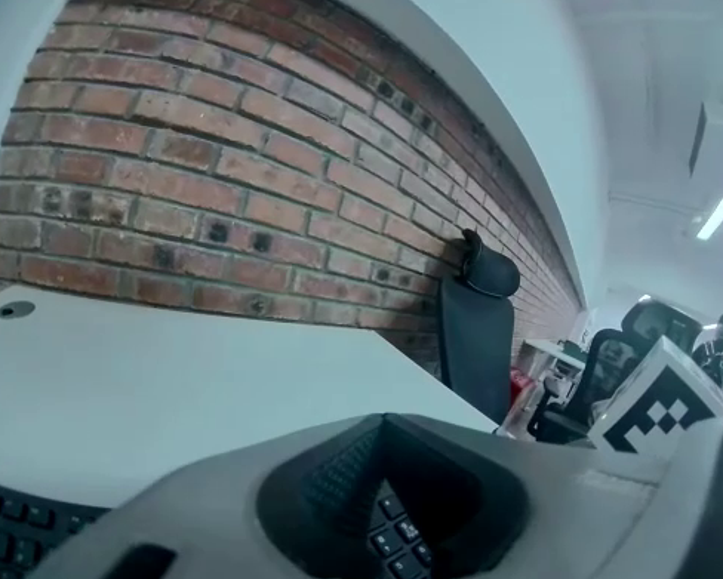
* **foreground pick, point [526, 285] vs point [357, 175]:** point [357, 175]
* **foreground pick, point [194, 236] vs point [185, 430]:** point [185, 430]
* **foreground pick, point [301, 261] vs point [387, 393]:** point [387, 393]
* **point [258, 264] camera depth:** 40.1 cm
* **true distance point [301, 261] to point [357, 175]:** 21.6 cm
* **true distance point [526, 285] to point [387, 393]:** 119.7 cm
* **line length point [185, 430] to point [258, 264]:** 30.7 cm
